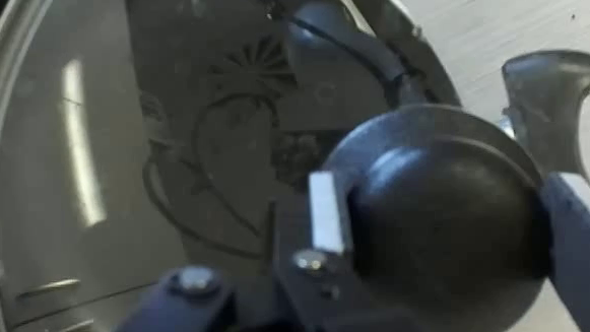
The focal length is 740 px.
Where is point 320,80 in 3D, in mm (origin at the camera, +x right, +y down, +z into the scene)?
(8, -25, 219)

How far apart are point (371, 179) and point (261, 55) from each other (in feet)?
0.23

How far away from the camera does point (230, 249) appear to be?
233 mm

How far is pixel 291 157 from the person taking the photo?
0.22m

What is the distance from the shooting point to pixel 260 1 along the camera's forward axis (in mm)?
213

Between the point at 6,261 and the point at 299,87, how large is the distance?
0.10m

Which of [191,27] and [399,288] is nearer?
[399,288]

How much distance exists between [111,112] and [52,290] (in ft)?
0.19

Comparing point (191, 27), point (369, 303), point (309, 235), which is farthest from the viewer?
point (191, 27)

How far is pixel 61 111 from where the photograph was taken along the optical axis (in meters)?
0.22

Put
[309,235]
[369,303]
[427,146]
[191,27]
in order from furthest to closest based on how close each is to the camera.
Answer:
1. [191,27]
2. [427,146]
3. [309,235]
4. [369,303]

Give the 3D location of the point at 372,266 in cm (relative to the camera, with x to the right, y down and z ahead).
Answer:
(1.6, 2.1, 15.7)

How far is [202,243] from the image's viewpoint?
9.14 inches

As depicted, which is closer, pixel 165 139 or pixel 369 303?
pixel 369 303

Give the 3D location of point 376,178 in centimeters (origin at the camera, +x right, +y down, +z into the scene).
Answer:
(1.7, 0.3, 16.0)

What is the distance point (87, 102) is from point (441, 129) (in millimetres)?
108

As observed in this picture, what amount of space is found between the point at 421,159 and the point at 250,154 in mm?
77

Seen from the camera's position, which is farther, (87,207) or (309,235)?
(87,207)

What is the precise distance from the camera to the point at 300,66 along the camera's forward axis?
0.22 meters

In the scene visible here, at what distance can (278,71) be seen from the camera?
0.714 ft

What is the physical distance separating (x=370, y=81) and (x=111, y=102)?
0.251 ft

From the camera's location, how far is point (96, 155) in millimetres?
223

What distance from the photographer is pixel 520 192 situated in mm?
160
